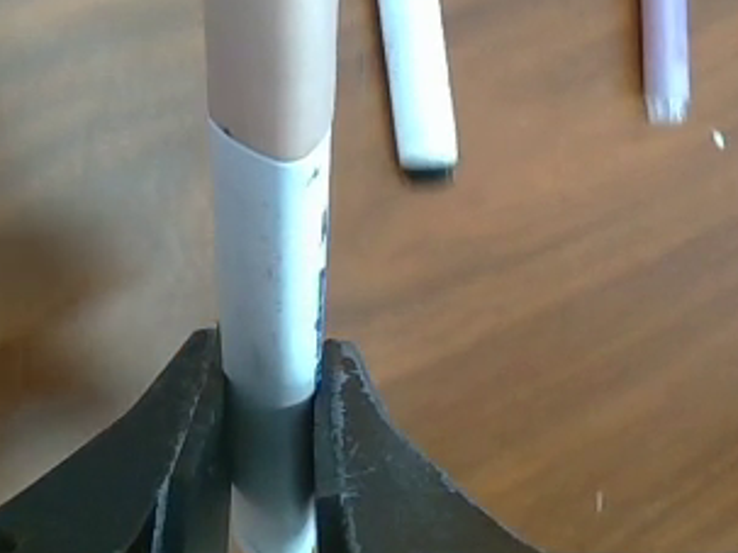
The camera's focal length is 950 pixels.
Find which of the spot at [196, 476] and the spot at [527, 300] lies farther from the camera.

the spot at [527, 300]

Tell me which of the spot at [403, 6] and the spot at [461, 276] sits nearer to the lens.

the spot at [403, 6]

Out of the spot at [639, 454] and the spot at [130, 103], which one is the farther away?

the spot at [639, 454]

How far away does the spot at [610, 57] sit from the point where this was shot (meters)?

0.248 m

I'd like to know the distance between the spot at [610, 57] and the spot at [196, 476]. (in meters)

0.190 m

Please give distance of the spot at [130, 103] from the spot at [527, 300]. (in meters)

0.118 m

